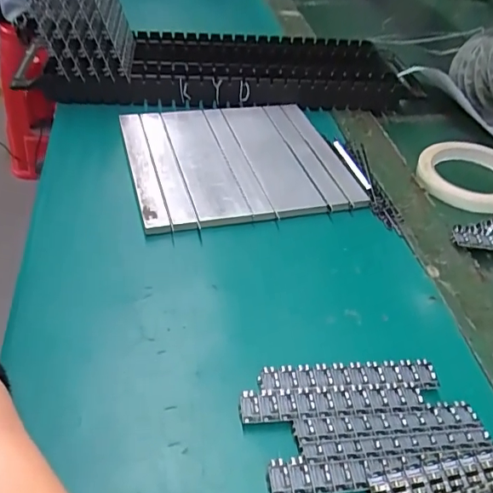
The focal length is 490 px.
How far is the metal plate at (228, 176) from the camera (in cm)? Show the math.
Edge pixels: (140, 212), (361, 186)
True size ≈ 21.4 cm
Size in the image = √((361 - 140)² + (212 - 186)²) = 223 px
Depth = focal length · true size / size in the image = 490 · 21.4 / 223 = 47.0 cm
